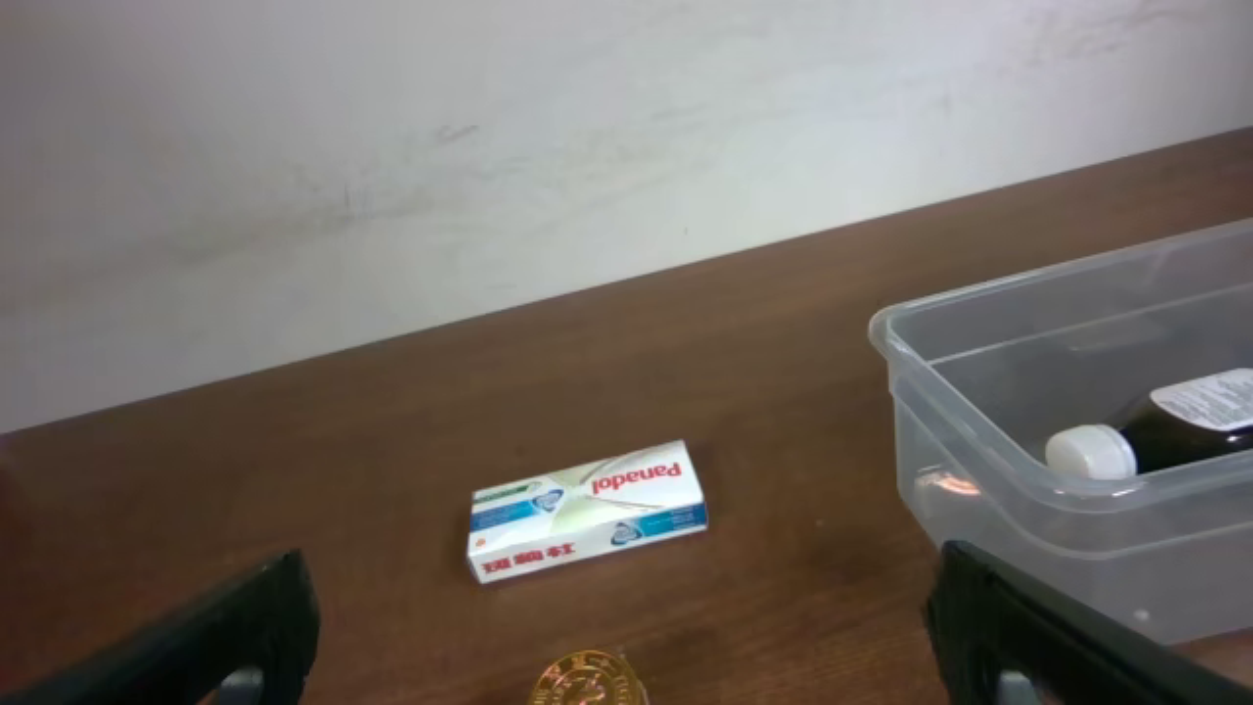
After spinning the image a full circle, would the white cap at (1089, 451) lie left or right of centre?
Right.
To tow the dark bottle at (1185, 427) closer to the centre of the photo, which side of it should the rope be tied to, right or left?
Left.
